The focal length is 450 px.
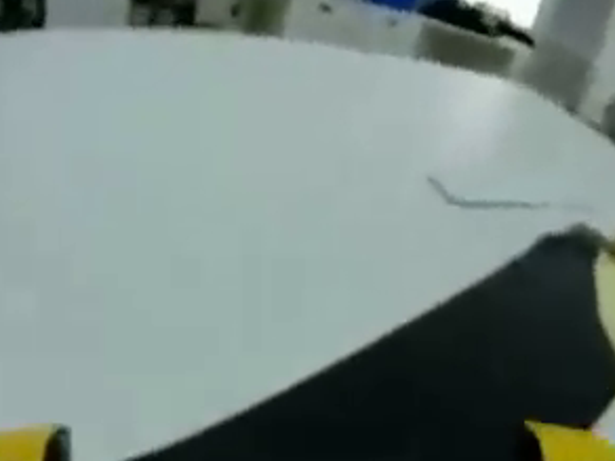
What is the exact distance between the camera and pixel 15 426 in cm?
14.7

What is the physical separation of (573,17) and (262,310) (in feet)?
14.882

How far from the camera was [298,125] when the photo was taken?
1.529ft

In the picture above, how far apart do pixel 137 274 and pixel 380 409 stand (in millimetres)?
150

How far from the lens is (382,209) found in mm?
358

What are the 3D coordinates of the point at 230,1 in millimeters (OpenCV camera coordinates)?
(-733, -2257, 3938)

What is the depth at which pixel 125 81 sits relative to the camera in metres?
0.492

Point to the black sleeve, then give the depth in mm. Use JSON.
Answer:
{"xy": [378, 447], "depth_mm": 183}

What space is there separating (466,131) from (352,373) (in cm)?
47.2

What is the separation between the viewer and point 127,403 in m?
0.174

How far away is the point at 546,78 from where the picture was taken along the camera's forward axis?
2.489 meters

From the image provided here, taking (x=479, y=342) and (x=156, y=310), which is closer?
(x=156, y=310)

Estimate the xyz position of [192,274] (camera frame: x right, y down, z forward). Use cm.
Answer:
(-6.6, 2.5, 25.0)

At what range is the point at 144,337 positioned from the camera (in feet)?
0.677

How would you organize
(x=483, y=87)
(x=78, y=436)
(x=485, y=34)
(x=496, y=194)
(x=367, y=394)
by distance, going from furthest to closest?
(x=485, y=34), (x=483, y=87), (x=496, y=194), (x=367, y=394), (x=78, y=436)

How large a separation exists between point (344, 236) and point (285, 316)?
0.311 feet

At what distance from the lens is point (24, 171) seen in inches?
11.75

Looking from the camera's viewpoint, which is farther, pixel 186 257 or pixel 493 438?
pixel 186 257
